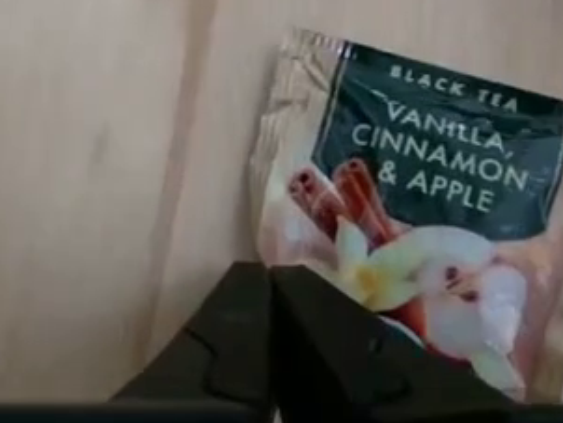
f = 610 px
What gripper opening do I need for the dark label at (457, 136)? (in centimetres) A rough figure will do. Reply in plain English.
Edge to edge, the dark label at (457, 136) spans 3 cm.
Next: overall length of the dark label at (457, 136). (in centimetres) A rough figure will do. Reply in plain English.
Physically, the dark label at (457, 136) is about 5 cm in length.
